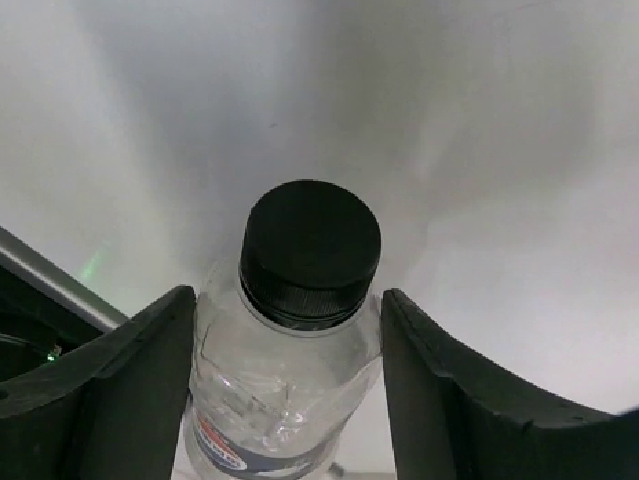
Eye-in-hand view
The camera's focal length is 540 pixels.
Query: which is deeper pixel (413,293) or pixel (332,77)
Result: pixel (413,293)
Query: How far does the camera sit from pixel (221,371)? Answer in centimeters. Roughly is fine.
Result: 14 cm
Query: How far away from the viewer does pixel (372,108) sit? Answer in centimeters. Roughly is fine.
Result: 13 cm
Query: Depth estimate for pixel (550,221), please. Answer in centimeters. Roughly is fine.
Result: 16 cm
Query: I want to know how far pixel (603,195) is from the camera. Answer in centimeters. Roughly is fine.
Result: 15 cm
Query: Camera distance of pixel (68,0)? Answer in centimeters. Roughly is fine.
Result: 11 cm
